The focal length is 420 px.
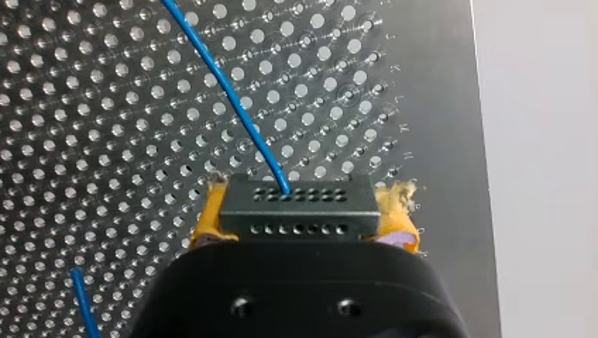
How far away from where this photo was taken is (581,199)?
0.981ft

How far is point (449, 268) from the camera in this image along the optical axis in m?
0.323

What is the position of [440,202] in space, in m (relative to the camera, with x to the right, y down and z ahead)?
(0.103, 0.020, 0.305)

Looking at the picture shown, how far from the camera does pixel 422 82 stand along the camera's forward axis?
277mm

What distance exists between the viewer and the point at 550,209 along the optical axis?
304 millimetres

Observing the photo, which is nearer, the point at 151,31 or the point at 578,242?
the point at 151,31

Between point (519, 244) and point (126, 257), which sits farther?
point (126, 257)

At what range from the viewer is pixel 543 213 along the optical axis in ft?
1.002

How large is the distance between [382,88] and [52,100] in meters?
0.240

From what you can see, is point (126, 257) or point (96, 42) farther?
point (126, 257)

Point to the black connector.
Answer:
(296, 202)

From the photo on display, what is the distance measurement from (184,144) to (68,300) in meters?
0.197

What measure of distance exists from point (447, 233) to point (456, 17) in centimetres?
15.0

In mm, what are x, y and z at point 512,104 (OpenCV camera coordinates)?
(143, -46, 281)

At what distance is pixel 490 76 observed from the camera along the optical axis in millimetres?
277

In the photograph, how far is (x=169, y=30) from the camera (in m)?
0.285

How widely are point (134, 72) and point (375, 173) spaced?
0.609 feet

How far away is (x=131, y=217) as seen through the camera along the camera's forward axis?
342mm
